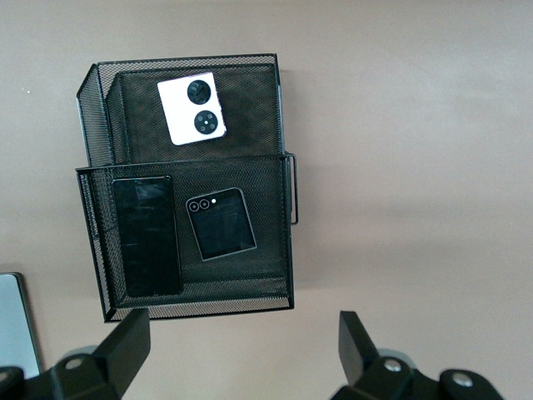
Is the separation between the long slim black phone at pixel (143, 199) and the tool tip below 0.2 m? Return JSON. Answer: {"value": false}
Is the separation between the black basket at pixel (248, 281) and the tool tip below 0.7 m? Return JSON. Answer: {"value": true}
